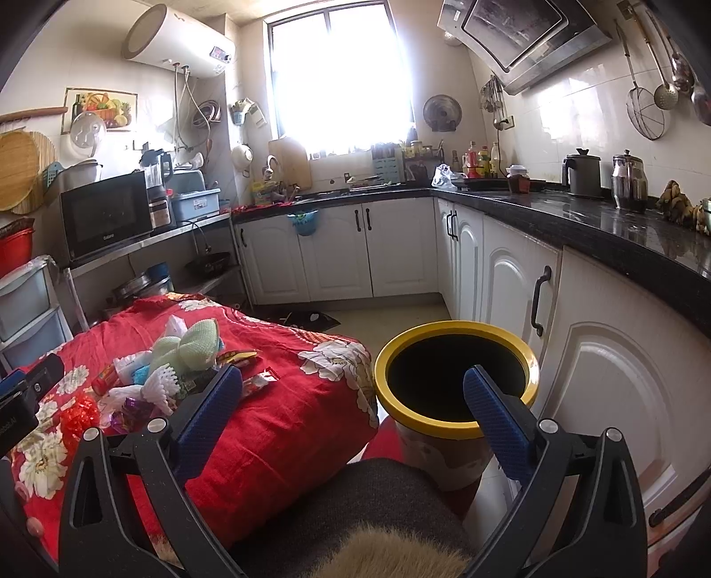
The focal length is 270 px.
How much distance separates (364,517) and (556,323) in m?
0.38

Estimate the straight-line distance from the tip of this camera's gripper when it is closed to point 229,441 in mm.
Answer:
208

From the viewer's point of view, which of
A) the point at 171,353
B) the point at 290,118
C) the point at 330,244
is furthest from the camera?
the point at 290,118

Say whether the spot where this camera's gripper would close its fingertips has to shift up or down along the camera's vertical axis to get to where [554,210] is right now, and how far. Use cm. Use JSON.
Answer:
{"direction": "up", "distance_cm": 16.1}

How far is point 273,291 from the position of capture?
70.55 inches

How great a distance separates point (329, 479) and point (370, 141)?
213.2cm

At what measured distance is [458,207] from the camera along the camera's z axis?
945 mm

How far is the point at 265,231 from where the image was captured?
5.344 feet

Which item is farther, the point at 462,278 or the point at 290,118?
the point at 290,118

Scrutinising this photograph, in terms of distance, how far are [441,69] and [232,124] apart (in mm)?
1690

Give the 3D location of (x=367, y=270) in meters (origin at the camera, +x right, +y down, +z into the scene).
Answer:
(0.086, -0.132, 1.653)

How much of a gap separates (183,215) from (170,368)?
130.8 centimetres

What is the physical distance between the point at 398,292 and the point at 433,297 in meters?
0.23

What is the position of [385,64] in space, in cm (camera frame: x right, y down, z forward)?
(26.1, -185.3, 163.4)

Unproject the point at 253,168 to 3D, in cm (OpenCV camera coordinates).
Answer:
(-82.4, -101.7, 196.7)

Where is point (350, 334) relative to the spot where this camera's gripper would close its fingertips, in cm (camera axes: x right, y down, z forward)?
(-1.6, 20.2, 140.1)

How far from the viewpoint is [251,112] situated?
178.8 centimetres

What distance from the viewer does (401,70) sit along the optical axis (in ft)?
5.37

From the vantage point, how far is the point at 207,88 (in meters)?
1.47

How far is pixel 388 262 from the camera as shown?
1.62m

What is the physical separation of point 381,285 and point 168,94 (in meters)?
2.02

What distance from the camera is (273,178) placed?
179.8 centimetres

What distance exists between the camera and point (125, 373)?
30.7 cm

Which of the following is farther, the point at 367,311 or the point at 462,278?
the point at 367,311

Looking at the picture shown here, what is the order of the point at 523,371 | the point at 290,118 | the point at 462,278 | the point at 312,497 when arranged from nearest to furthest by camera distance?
the point at 312,497 < the point at 523,371 < the point at 462,278 < the point at 290,118

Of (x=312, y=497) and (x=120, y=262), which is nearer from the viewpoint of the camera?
(x=312, y=497)

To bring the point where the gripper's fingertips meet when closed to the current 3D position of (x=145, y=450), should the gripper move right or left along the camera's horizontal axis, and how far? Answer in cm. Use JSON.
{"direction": "left", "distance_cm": 5.8}
